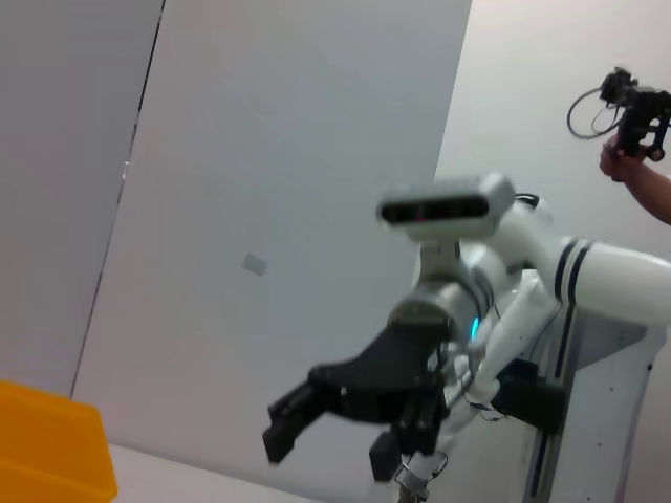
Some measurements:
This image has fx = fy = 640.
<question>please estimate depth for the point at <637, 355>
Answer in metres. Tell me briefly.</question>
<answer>In camera coordinates, the point at <637, 355> has a depth of 1.904 m.</answer>
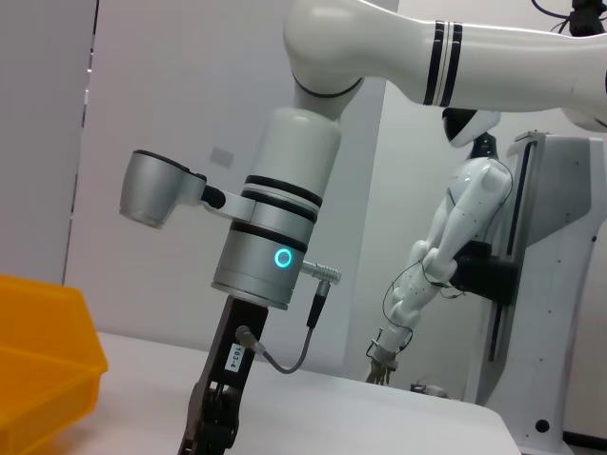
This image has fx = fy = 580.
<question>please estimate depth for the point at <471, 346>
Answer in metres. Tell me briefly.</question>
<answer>In camera coordinates, the point at <471, 346> has a depth of 2.462 m.</answer>
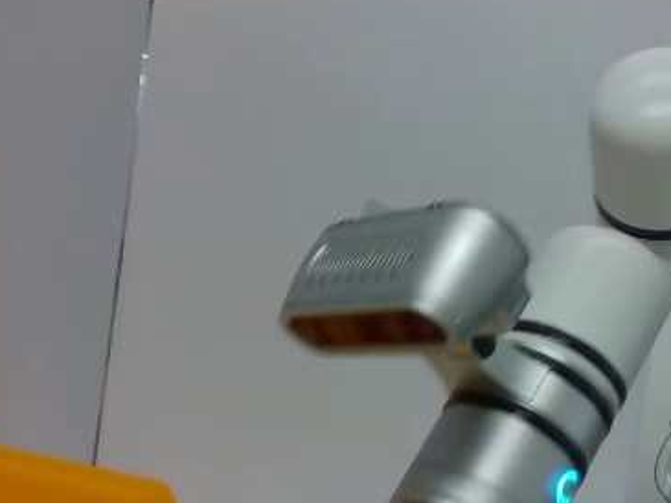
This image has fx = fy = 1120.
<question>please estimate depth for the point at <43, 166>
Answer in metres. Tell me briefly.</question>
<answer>In camera coordinates, the point at <43, 166> has a depth of 0.743 m.</answer>
